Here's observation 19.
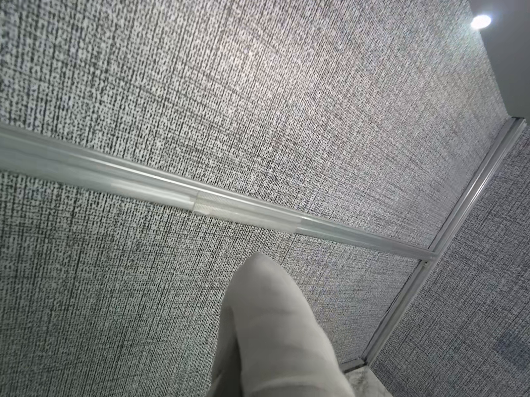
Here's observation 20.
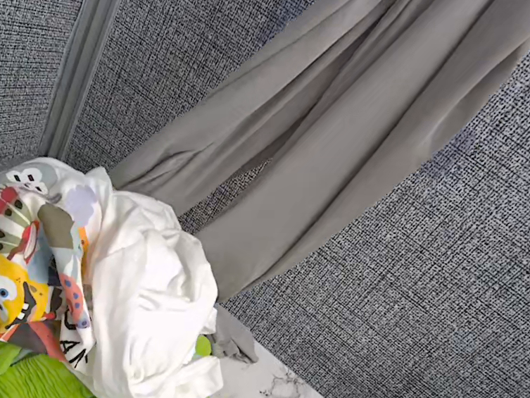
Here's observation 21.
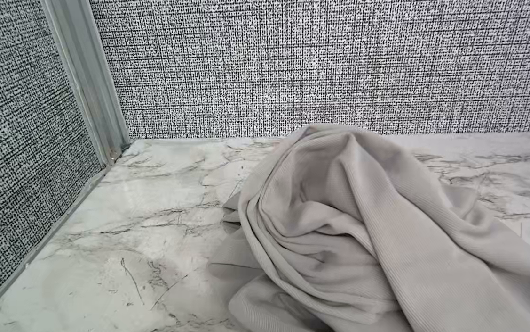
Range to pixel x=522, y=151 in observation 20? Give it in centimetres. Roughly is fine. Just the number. 67
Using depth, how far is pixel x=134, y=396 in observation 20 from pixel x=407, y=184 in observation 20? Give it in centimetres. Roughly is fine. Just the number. 47
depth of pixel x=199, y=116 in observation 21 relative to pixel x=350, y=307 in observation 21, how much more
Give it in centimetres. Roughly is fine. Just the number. 36
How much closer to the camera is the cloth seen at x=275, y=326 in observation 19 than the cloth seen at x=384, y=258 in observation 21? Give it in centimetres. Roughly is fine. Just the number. 8
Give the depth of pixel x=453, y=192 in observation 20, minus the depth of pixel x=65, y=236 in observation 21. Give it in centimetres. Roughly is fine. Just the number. 38
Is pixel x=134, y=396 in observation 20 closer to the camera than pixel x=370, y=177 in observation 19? Yes.
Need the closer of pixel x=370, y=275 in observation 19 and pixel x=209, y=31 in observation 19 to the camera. pixel x=209, y=31 in observation 19
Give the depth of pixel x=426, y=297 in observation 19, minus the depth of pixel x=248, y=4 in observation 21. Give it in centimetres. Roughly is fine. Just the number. 36
